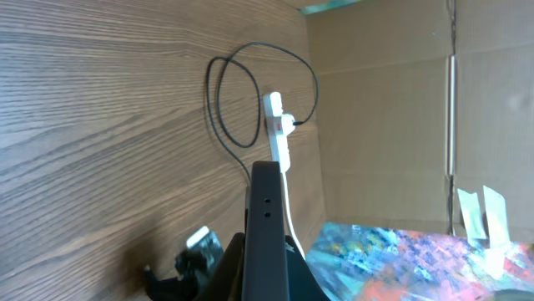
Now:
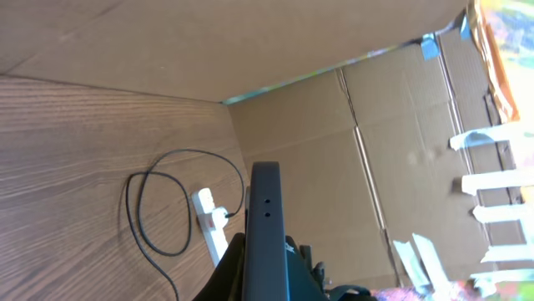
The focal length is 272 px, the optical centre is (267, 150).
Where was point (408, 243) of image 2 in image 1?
[475, 194]
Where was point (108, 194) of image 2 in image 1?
[194, 68]
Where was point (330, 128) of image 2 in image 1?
[420, 54]
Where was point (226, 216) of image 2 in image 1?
[294, 123]
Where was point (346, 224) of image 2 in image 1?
[409, 162]
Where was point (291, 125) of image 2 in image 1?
[373, 46]
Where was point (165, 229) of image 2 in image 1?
[238, 120]
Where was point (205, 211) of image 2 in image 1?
[274, 114]
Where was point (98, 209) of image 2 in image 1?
[185, 79]
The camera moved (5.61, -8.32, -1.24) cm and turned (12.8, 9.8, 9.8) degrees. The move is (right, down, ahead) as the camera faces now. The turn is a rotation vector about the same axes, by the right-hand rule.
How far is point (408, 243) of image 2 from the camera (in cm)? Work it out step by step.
Same point in image 1: (475, 194)
Lens distortion: small
With the camera's turn undone = (475, 194) rotated by (-12.8, -9.8, -9.8) degrees = (425, 220)
Disparity in y = 220 - 243 = -23 px
Pixels from centre = 220 - 150 = 70 px
Depth = (focal length * move down - pixels from centre * move ahead) / disparity = (272 * (-8.32) - 70 * (-1.24)) / (-23) = (-2263.04 - (-86.8)) / (-23) = -2176.24 / (-23) = 94.6 cm
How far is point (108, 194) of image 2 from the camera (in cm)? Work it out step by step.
Same point in image 1: (194, 68)
Lens distortion: small
With the camera's turn undone = (194, 68) rotated by (-12.8, -9.8, -9.8) degrees = (137, 146)
Disparity in y = 146 - 194 = -48 px
Pixels from centre = 146 - 150 = -4 px
Depth = (focal length * move down - pixels from centre * move ahead) / disparity = (272 * (-8.32) - (-4) * (-1.24)) / (-48) = (-2263.04 - 4.96) / (-48) = -2268 / (-48) = 47.2 cm
